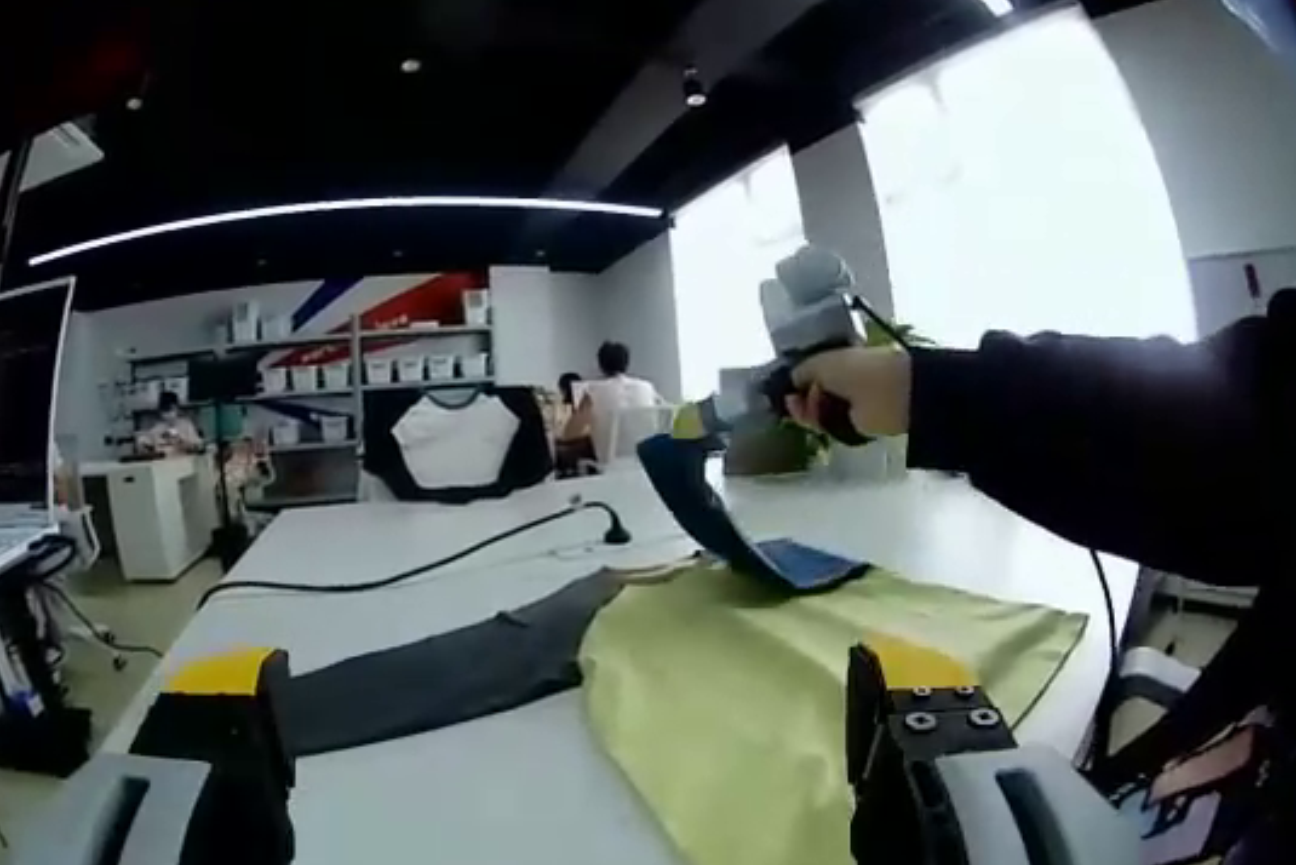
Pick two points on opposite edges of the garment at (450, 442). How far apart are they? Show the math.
Real size ~ 28.4 cm
Edge pixels: (398, 442), (509, 442)
Apparent size = 509 - 398 = 111 px
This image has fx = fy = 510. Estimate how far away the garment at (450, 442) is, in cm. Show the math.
Distance = focal length * real size / apparent size = 510 * 28.4 / 111 = 130.5 cm
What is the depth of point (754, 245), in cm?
352.6
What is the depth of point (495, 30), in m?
2.108
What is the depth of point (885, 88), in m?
2.042
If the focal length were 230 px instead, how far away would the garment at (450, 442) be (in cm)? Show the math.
Distance = focal length * real size / apparent size = 230 * 28.4 / 111 = 58.8 cm
